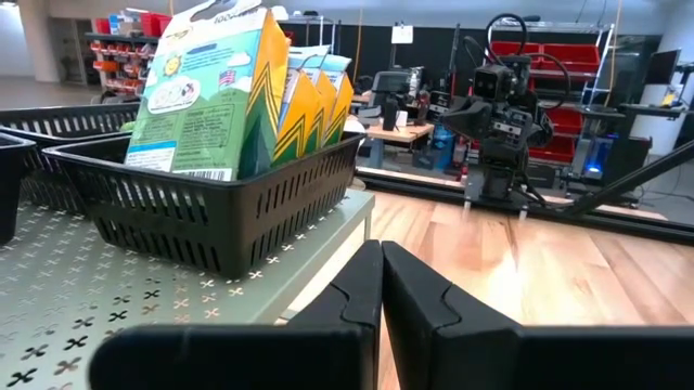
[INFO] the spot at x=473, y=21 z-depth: 3.940m
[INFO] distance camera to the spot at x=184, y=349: 0.035m
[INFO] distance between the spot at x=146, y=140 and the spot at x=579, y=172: 4.213m
